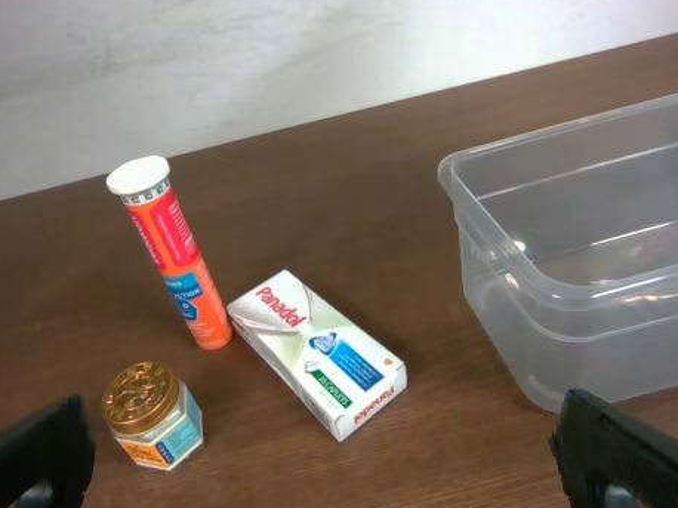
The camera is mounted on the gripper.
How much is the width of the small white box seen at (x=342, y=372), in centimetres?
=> 5.1 cm
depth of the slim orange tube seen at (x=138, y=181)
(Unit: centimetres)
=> 25.5 cm
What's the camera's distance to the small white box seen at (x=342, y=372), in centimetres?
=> 26.7 cm
